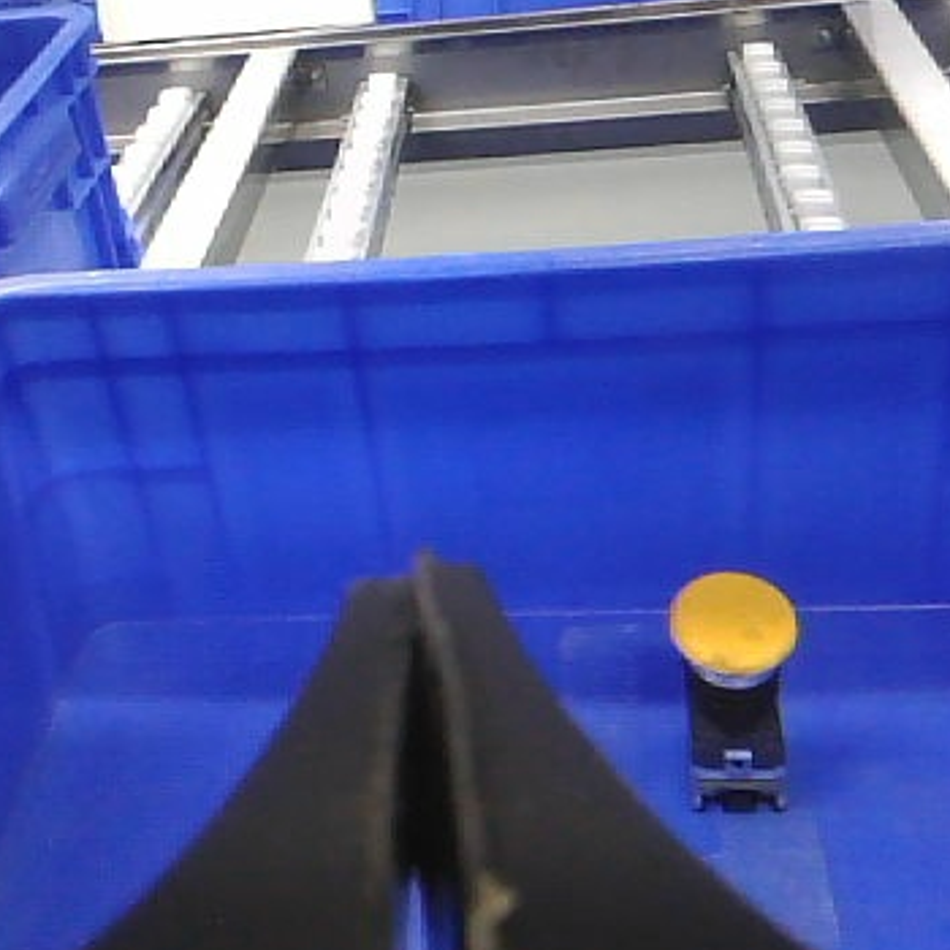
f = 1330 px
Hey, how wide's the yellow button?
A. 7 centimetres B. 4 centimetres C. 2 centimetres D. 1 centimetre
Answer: B
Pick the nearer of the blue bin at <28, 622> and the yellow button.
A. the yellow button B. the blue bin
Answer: A
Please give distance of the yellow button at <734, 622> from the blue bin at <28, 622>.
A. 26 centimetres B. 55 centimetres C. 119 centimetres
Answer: A
